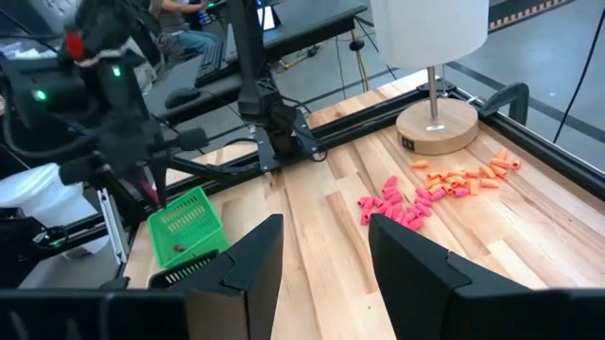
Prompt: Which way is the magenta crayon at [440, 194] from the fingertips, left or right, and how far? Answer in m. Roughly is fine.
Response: right by 0.20

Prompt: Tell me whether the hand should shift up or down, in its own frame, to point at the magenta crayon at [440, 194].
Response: down

